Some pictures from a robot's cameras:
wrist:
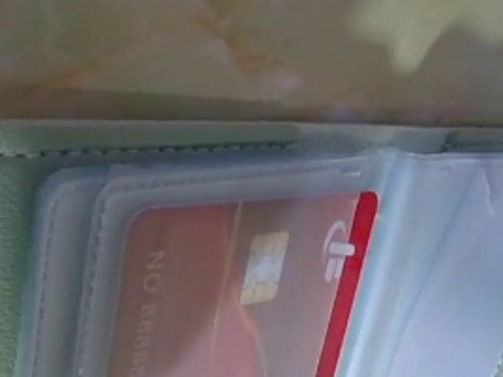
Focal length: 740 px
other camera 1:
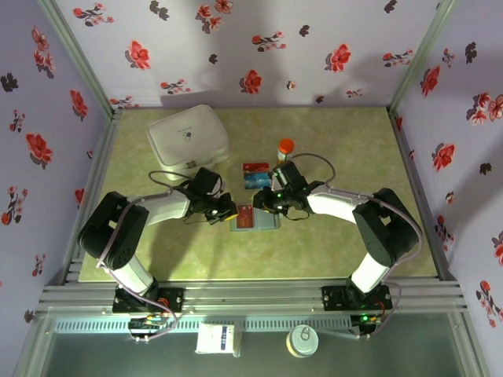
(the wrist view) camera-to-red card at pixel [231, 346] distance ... 111 millimetres
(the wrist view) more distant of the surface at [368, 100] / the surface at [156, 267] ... The surface at [368, 100]
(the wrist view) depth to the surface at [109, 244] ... 88 millimetres
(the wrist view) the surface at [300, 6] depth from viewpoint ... 112 millimetres
